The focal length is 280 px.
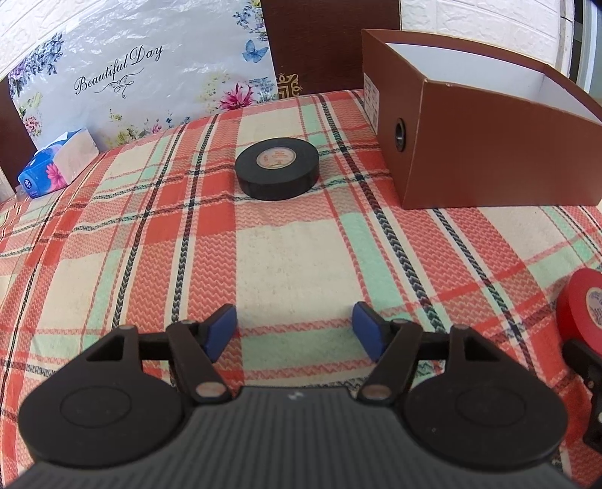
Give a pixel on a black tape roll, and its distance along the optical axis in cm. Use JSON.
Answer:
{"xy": [277, 168], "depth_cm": 23.6}

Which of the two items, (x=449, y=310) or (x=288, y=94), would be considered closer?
(x=449, y=310)

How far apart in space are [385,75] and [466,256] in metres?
0.159

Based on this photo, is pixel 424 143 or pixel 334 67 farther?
pixel 334 67

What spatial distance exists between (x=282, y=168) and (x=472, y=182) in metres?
0.156

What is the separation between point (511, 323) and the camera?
0.131m

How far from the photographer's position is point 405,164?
187 millimetres

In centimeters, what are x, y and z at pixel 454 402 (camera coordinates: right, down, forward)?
(3.8, 3.7, 5.0)

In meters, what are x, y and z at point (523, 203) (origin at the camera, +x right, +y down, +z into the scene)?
(0.209, -0.036, 0.188)

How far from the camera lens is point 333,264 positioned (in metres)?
0.181

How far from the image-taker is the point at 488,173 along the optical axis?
0.546 ft

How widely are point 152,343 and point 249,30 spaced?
408 millimetres

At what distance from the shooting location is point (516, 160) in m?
0.150

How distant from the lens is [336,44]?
0.341m

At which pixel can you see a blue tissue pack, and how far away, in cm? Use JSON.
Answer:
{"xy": [57, 164], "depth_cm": 29.6}

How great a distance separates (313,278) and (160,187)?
19.7 centimetres

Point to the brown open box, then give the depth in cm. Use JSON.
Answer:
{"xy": [485, 151], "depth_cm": 15.0}

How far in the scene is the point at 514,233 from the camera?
176mm

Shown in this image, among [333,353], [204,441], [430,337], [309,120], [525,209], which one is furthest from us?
[309,120]

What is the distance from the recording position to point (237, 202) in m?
0.234
